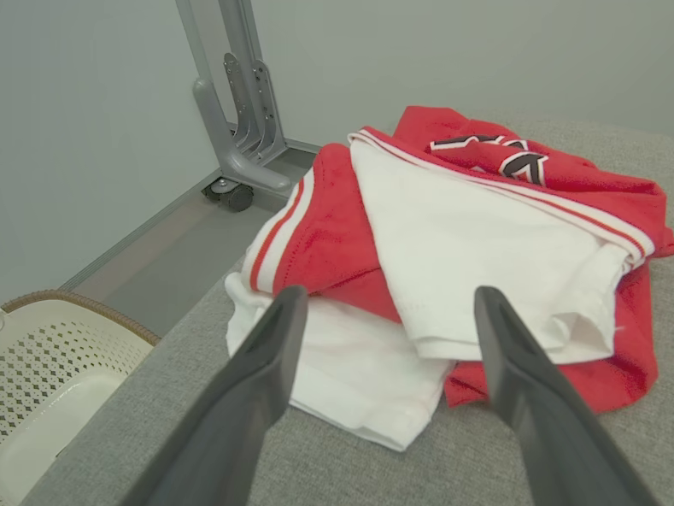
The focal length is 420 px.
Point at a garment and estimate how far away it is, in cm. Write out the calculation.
Location: (436, 211)
Edge pixels: (290, 197), (650, 329)
Size in the image = √((650 - 290)² + (329 - 197)²) = 383 px
Physical size ≈ 18.1 cm
Distance from the camera = focal length × physical size / size in the image = 420 × 18.1 / 383 = 19.8 cm
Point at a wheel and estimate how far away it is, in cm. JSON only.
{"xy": [238, 198], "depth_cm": 84.3}
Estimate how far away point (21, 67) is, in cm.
48.7
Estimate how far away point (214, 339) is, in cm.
21.2
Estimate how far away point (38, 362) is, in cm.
52.7
